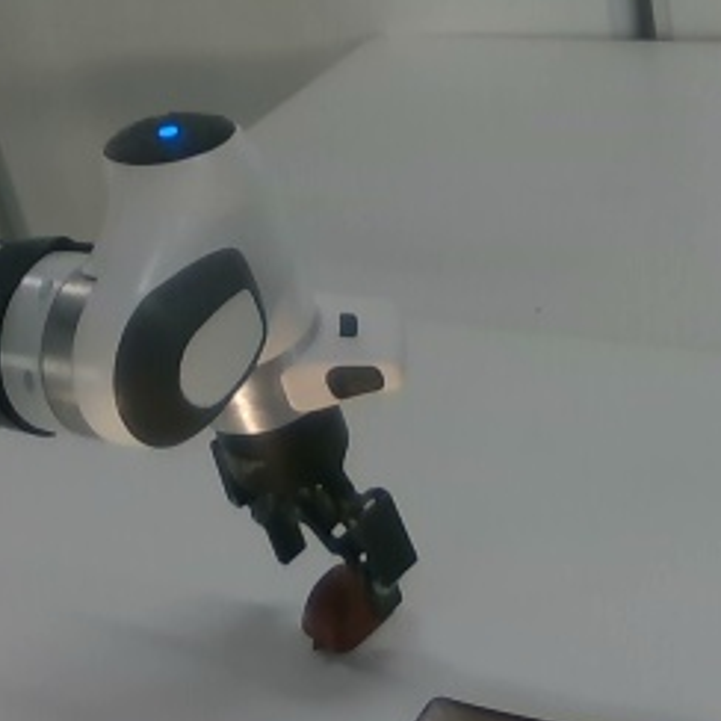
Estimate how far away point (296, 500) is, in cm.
108.7
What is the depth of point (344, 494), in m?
1.072
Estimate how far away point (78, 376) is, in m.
0.889
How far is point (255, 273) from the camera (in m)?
0.957
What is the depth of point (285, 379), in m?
1.000
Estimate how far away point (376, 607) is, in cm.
111.9
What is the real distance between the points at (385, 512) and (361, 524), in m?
0.019
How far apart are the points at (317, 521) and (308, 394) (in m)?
0.107
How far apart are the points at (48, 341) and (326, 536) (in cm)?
25.3
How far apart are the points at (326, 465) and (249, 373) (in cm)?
9.4
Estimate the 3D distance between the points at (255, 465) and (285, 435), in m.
0.030
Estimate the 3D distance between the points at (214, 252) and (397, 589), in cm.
28.5
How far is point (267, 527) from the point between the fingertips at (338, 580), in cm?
5.7
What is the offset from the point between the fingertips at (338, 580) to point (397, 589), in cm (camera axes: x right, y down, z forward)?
4.0, 0.2, -4.5
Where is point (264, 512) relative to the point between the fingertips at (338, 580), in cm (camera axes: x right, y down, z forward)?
-4.4, -4.6, -3.3
